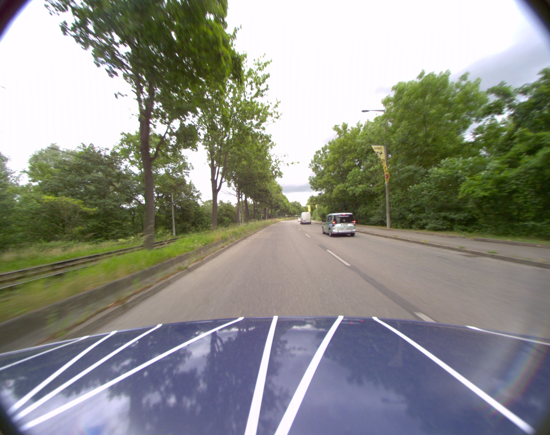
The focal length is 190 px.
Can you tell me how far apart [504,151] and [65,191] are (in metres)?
35.3

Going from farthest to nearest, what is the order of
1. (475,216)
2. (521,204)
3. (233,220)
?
(233,220)
(475,216)
(521,204)

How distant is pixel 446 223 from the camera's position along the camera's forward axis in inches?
489

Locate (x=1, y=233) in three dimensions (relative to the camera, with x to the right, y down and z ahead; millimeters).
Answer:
(-17588, 876, 12382)

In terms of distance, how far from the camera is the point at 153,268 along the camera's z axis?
514cm

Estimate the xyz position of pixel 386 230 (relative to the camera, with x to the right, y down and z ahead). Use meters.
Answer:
(9.25, 0.94, 16.20)

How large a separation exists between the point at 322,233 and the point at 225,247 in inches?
394

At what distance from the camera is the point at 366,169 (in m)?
24.6

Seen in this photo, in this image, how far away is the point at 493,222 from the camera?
31.3 feet

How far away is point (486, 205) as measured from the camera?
9.38 m

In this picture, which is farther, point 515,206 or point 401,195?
point 401,195

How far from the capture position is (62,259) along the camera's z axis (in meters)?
13.2

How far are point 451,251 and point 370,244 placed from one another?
332cm

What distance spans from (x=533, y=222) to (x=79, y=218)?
3091 cm

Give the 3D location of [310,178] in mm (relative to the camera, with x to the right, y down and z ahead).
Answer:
(6302, -7502, 35285)

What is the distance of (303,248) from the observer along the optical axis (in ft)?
32.0

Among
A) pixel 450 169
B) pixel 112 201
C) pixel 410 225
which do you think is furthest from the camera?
pixel 112 201

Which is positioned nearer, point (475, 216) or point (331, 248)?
point (331, 248)

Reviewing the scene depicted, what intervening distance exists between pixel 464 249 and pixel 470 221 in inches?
239

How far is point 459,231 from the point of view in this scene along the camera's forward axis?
11.7m

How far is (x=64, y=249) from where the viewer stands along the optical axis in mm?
15521

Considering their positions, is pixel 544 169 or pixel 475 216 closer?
pixel 544 169

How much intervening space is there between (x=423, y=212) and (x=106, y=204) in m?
29.8
